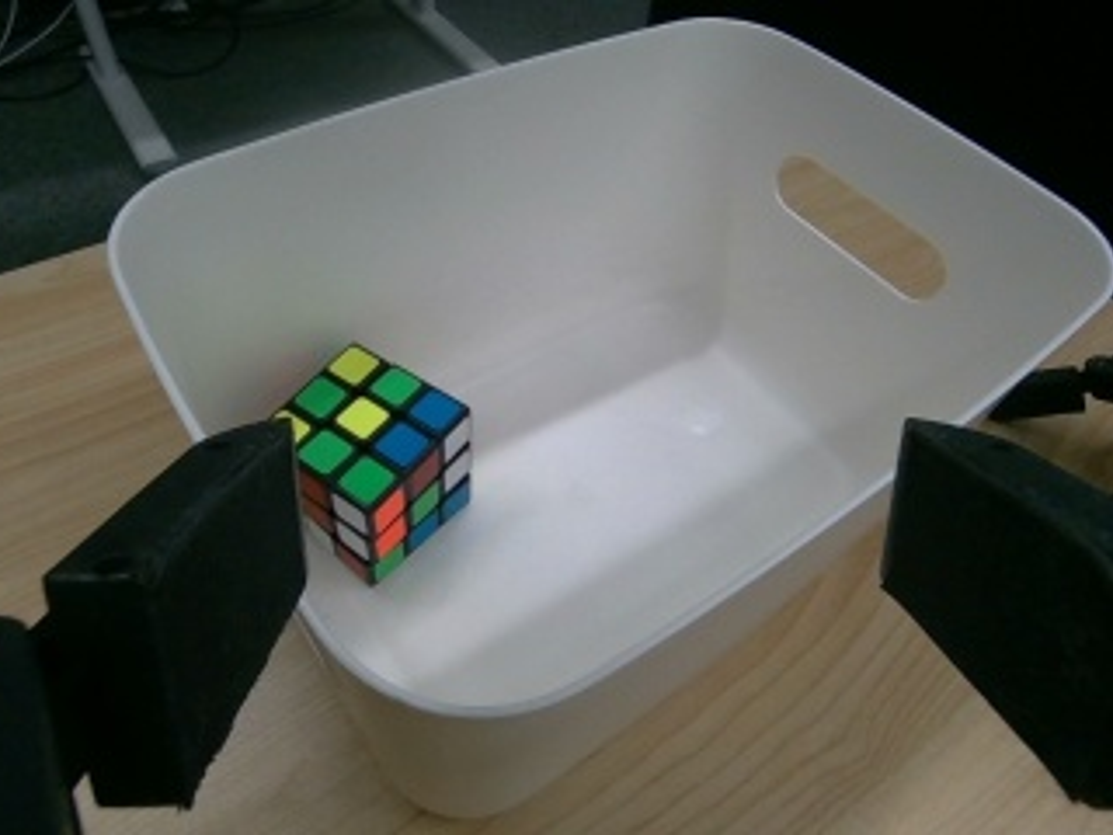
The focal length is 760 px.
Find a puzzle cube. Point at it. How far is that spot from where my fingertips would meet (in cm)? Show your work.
Where the fingertips would meet: pixel (582, 468), depth ~ 11.4 cm
Puzzle cube: pixel (380, 426), depth ~ 26.9 cm
Ahead = object depth - fingertip depth = 26.9 - 11.4 = 15.5 cm
Right of the fingertips ~ -5.9 cm
Down from the fingertips ~ -0.5 cm
Distance = sqrt(ahead**2 + right**2 + down**2) = sqrt(15.5**2 + (-5.9)**2 + (-0.5)**2) = 16.6 cm
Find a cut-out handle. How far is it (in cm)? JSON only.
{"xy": [829, 203], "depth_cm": 47.3}
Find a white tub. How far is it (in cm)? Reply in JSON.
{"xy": [530, 227], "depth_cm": 31.8}
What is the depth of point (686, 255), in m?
0.37
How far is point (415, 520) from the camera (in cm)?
28.5
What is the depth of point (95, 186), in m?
1.40
